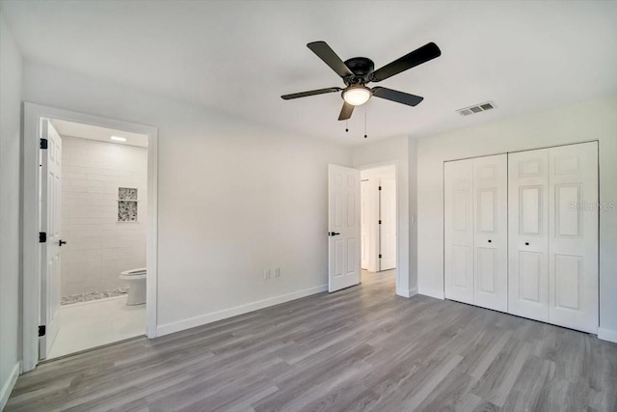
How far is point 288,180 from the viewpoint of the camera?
4039mm

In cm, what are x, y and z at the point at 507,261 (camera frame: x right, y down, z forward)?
(259, 73, 351)

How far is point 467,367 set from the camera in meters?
2.28

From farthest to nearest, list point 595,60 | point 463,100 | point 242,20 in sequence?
1. point 463,100
2. point 595,60
3. point 242,20

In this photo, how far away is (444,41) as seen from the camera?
1938mm

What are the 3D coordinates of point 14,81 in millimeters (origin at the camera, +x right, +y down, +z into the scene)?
(-2207, -935, 2025)

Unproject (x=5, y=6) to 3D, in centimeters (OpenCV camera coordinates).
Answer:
(-184, -121, 164)

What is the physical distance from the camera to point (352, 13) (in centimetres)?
168

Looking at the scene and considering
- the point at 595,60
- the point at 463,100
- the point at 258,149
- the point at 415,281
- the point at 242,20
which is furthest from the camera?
the point at 415,281

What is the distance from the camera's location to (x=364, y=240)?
6.14m

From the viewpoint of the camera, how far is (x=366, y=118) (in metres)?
3.49

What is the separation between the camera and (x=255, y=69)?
2.34 metres

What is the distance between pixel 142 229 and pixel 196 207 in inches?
85.9

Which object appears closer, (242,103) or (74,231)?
(242,103)

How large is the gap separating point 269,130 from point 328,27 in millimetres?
2102

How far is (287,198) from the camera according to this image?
158 inches

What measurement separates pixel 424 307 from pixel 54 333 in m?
4.30

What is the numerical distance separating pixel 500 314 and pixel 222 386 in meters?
3.45

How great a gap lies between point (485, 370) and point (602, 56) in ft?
8.80

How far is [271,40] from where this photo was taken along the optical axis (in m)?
1.94

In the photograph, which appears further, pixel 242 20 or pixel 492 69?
pixel 492 69

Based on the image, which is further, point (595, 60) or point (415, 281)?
point (415, 281)

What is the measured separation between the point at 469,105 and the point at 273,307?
349 cm
